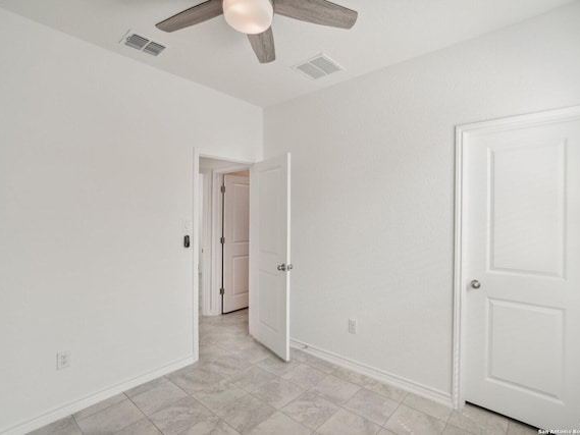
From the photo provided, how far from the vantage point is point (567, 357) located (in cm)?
180

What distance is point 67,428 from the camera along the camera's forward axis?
80.0 inches

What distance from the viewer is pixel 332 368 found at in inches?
111

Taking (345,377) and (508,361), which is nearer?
(508,361)

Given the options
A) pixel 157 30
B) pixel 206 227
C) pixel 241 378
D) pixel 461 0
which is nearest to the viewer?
pixel 461 0

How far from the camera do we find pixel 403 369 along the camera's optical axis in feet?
8.02

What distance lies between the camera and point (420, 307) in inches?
92.7

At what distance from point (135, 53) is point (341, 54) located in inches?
63.8

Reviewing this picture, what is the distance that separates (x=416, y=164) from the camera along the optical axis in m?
2.38

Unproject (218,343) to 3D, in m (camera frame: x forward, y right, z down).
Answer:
(3.31, -0.77, 1.37)

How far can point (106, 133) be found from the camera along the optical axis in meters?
2.38

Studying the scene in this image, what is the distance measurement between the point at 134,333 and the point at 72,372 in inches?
17.5

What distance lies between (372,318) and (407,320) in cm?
31

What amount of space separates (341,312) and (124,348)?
187cm

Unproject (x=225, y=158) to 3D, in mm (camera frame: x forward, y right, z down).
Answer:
(3196, -666, -618)

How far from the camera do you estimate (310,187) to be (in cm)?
313

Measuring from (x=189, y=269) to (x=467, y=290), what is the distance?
7.74 ft

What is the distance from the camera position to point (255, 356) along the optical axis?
3031 millimetres

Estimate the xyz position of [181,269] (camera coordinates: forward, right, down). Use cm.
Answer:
(285, -100, 48)

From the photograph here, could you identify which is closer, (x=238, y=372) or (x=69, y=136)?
(x=69, y=136)

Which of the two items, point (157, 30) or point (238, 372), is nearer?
point (157, 30)

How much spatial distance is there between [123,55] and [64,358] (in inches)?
90.9

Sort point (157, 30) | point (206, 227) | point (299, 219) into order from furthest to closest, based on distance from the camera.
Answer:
point (206, 227)
point (299, 219)
point (157, 30)
